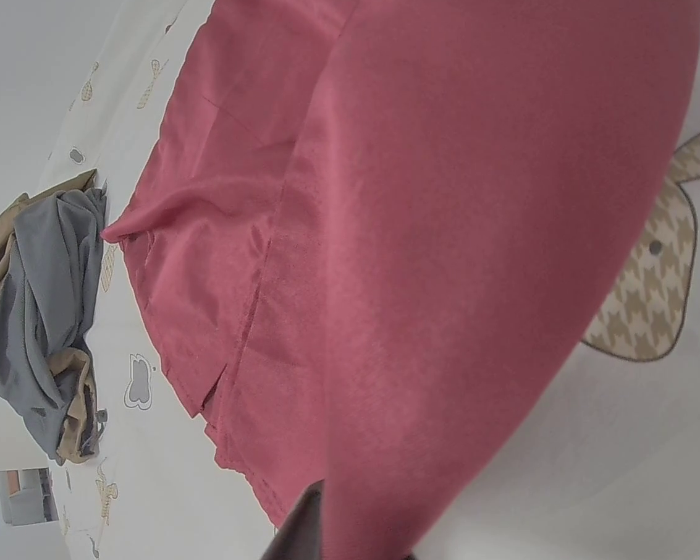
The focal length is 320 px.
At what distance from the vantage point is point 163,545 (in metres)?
0.156

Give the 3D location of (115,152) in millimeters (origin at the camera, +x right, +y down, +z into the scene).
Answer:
(-359, -209, 413)

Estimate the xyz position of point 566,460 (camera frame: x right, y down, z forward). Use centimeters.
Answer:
(5.5, 4.3, 6.3)

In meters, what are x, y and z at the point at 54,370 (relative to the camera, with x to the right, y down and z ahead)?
(-0.336, 0.093, 0.267)

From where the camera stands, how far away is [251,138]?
14.9 cm

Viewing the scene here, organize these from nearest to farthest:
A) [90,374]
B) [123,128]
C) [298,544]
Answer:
[298,544] < [90,374] < [123,128]

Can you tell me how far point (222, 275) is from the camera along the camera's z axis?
0.466 feet

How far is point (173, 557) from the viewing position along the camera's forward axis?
14.8cm

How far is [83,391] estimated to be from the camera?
27.4 centimetres

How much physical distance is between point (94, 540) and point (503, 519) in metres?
0.509

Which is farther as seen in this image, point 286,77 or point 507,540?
point 286,77

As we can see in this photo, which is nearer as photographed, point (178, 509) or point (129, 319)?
point (178, 509)

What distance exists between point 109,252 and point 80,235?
62mm

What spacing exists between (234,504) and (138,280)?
5.93 inches

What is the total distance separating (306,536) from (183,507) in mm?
151

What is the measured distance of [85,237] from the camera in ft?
1.053

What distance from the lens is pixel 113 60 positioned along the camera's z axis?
0.441m

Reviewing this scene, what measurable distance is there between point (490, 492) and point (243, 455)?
9.2 centimetres

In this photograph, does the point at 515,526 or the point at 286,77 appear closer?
the point at 515,526

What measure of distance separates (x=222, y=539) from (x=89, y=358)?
0.295 meters

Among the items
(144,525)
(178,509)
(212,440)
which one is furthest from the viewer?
(144,525)

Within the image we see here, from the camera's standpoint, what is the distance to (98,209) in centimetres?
35.9

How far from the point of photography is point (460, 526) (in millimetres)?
72
